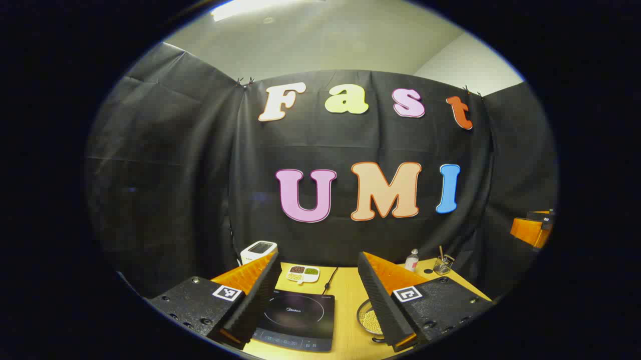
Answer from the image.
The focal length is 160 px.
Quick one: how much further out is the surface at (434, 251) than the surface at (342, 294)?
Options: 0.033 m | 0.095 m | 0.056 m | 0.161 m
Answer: 0.161 m
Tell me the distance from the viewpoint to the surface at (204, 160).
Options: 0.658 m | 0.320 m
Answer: 0.658 m
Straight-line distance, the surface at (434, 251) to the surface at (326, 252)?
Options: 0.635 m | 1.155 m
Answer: 0.635 m
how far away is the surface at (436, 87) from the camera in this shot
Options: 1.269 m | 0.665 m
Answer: 0.665 m
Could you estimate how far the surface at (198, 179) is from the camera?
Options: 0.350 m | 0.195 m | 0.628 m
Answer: 0.628 m
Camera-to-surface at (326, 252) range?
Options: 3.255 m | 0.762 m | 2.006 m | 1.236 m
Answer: 0.762 m
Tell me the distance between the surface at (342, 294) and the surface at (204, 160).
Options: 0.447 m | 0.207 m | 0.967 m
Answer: 0.967 m
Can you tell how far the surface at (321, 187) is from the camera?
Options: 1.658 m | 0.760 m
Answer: 0.760 m
